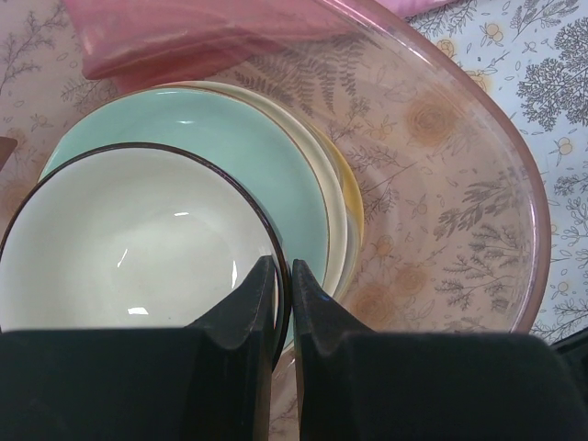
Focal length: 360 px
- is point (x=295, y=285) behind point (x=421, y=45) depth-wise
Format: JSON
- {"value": false}
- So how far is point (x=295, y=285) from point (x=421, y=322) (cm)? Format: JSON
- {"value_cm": 24.8}
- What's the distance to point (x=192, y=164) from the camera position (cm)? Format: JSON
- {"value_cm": 13.1}
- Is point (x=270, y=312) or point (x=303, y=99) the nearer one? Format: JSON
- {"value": "point (x=270, y=312)"}
